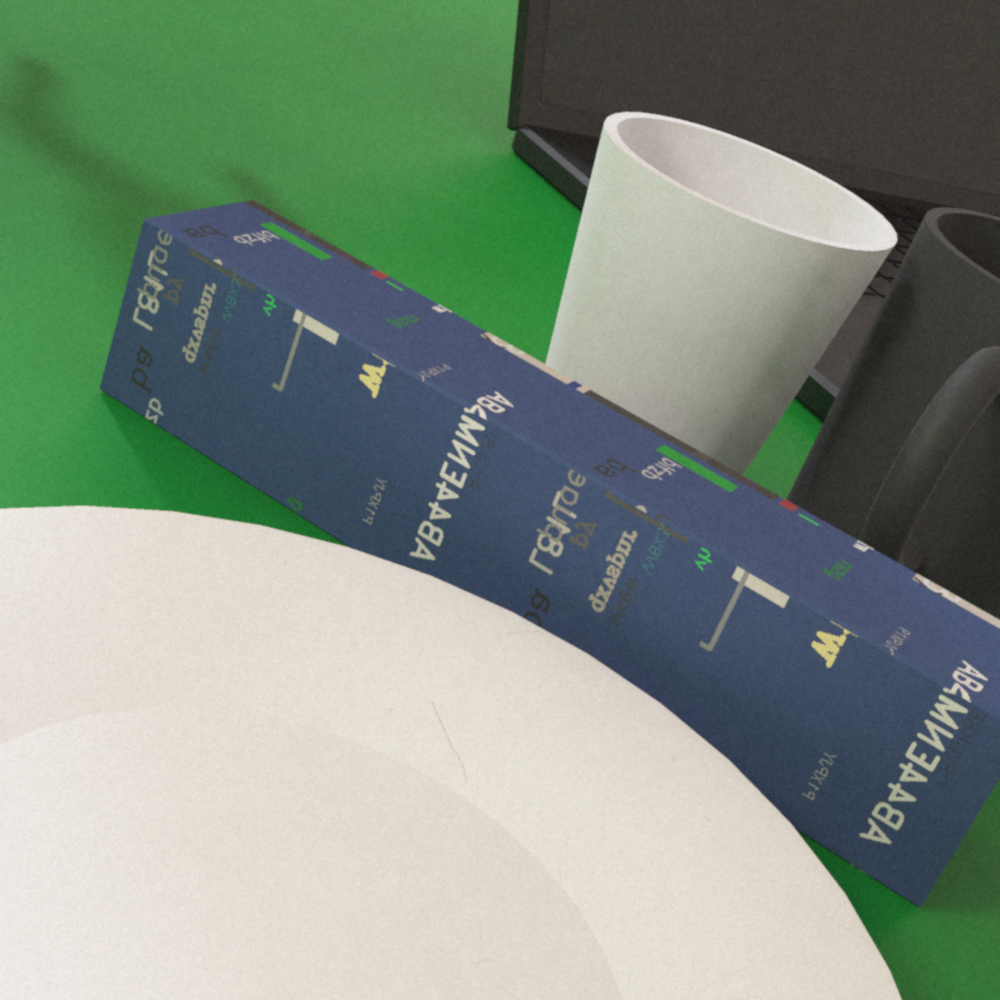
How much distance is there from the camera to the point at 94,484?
0.334 meters

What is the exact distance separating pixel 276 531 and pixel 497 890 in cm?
8.4

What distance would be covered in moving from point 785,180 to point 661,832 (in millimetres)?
197

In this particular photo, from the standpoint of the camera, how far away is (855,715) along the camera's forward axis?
30.1 centimetres

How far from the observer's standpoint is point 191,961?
229 millimetres

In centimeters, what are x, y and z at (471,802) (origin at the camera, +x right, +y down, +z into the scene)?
(-0.5, 5.1, 28.1)

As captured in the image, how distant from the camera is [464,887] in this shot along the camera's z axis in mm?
261

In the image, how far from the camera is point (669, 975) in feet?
0.837

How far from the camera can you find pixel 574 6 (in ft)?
2.143

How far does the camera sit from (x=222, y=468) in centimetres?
35.8

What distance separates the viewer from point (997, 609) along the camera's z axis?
38.8cm

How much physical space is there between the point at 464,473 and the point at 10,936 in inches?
5.39

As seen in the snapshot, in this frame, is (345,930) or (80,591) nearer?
(345,930)

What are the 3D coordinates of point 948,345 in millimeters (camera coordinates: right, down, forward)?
(101, -35, 375)

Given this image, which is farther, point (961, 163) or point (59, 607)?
point (961, 163)

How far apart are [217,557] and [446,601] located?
0.142 feet

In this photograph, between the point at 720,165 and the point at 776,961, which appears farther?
the point at 720,165
